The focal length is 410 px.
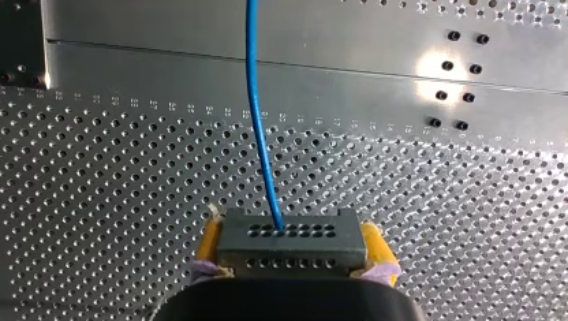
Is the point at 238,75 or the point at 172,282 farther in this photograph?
the point at 172,282

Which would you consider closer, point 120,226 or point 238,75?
point 238,75

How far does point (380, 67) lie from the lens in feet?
1.426

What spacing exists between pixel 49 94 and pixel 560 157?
56.4cm

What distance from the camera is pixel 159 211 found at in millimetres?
479

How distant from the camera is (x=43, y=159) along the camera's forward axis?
1.513 ft

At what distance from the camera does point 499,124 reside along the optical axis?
0.452 metres

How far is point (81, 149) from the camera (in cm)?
45.8

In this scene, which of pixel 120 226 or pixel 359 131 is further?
pixel 120 226

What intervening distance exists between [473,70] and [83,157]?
431 millimetres

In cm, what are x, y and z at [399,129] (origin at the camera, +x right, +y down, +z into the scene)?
(12.7, -3.5, 45.3)

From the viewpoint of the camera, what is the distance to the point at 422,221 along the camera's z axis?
0.485 meters

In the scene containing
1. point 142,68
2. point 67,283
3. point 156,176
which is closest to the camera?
point 142,68

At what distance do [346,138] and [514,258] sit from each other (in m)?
0.261

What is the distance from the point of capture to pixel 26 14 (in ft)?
1.363

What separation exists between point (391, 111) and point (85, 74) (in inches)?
12.84

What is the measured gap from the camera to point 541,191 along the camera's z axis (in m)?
0.475

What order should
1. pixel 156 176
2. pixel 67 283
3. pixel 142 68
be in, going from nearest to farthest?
pixel 142 68, pixel 156 176, pixel 67 283

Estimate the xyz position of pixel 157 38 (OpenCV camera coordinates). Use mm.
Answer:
(-129, -124, 426)

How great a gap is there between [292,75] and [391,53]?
0.342 ft

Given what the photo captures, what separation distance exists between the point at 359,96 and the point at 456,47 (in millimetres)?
109

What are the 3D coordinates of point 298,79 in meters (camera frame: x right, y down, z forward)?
(0.015, -0.085, 0.438)

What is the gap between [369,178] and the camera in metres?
0.469
